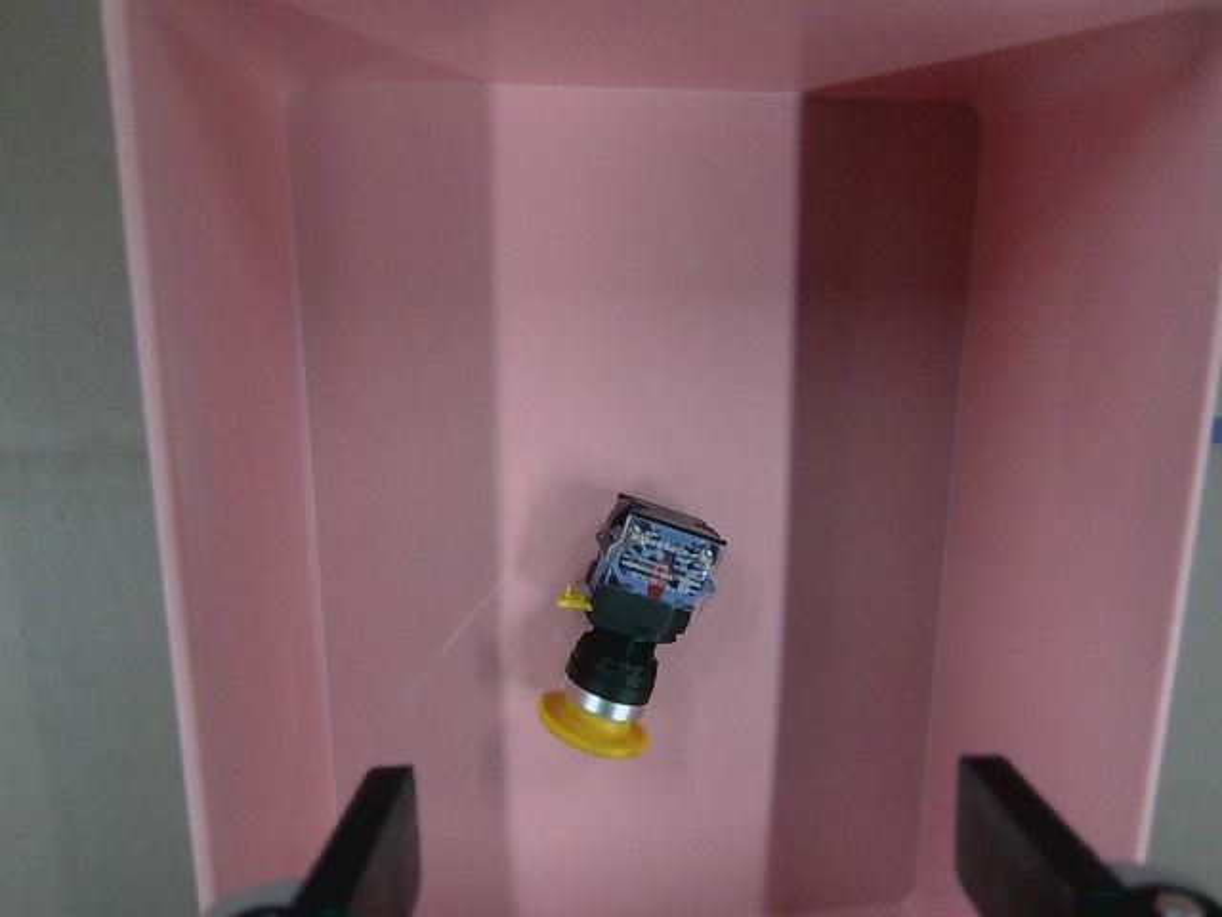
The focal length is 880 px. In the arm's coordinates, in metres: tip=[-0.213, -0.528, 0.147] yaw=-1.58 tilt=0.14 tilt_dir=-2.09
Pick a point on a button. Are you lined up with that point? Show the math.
Button: pixel (634, 619)
Spot straight below the gripper: (609, 589)
Offset right in the picture ≈ 0.007 m
Offset up in the picture ≈ -0.011 m
Picture right, in the arm's axes = (cos(yaw), sin(yaw)) = (cos(-1.58), sin(-1.58)) = (-0.009, -1.000)
Picture up, in the arm's axes = (-sin(yaw), cos(yaw)) = (1.000, -0.009)
Move = offset right * picture right + offset up * picture up = 0.007 * (-0.009, -1.000) + (-0.011) * (1.000, -0.009) = (-0.011, -0.007) m
Goal = tip + move = (-0.213, -0.528) + (-0.011, -0.007) = (-0.224, -0.535) m
Distance to move = sqrt((-0.011)^2 + (-0.007)^2) = 0.013 m
Lined up (within 0.02 m)? 0.013 < 0.02, so yes
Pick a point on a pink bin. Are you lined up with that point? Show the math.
Pink bin: pixel (231, 480)
Spot straight below the gripper: (609, 589)
Offset right in the picture ≈ -0.097 m
Offset up in the picture ≈ 0.045 m
Picture right, in the arm's axes = (cos(yaw), sin(yaw)) = (cos(-1.58), sin(-1.58)) = (-0.009, -1.000)
Picture up, in the arm's axes = (-sin(yaw), cos(yaw)) = (1.000, -0.009)
Move = offset right * picture right + offset up * picture up = -0.097 * (-0.009, -1.000) + 0.045 * (1.000, -0.009) = (0.046, 0.097) m
Goal = tip + move = (-0.213, -0.528) + (0.046, 0.097) = (-0.167, -0.431) m
Distance to move = sqrt(0.046^2 + 0.097^2) = 0.107 m
Lined up (within 0.02 m)? 0.107 >= 0.02, so no
